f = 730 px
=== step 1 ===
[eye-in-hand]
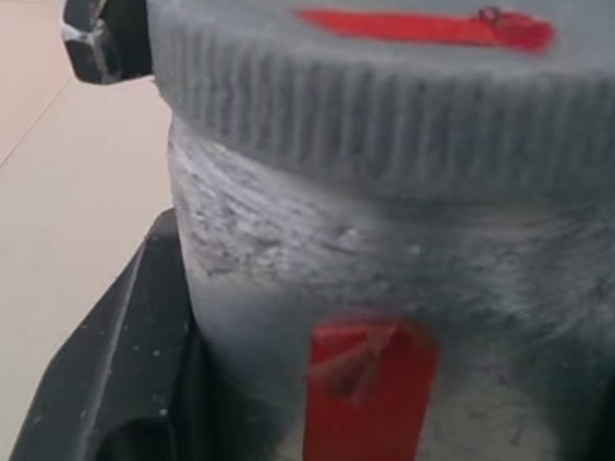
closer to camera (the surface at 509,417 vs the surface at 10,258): the surface at 509,417
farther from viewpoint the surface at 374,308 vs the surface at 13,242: the surface at 13,242
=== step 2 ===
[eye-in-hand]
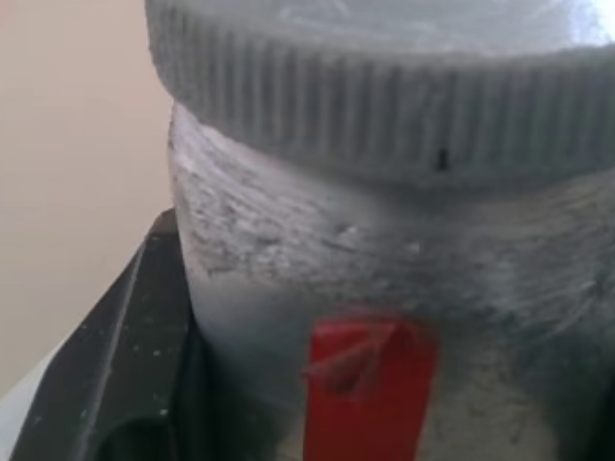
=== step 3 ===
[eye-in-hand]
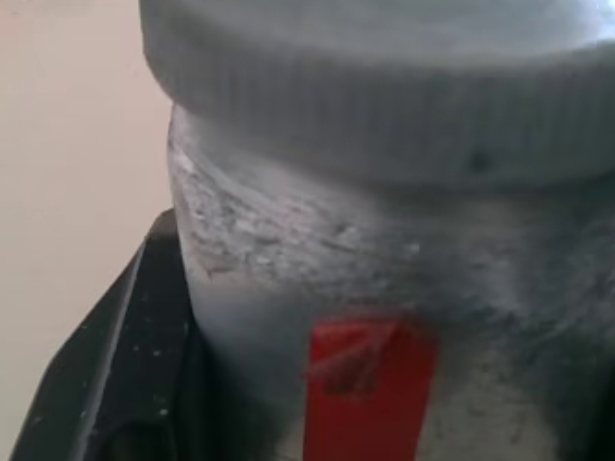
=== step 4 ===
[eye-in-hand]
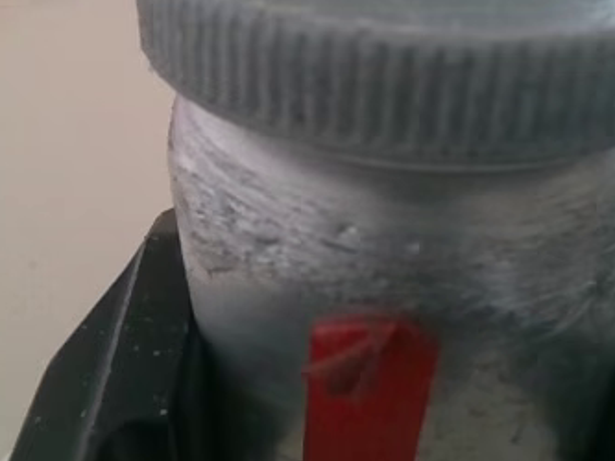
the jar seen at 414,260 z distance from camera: 0.055 m
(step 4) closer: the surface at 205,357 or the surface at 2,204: the surface at 205,357
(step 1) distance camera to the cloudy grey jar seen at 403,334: 0.057 m
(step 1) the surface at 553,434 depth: 0.065 m
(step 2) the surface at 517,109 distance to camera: 0.051 m
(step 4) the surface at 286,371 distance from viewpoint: 0.062 m
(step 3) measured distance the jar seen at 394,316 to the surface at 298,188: 0.012 m
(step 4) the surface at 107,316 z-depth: 0.069 m
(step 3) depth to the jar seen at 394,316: 0.056 m
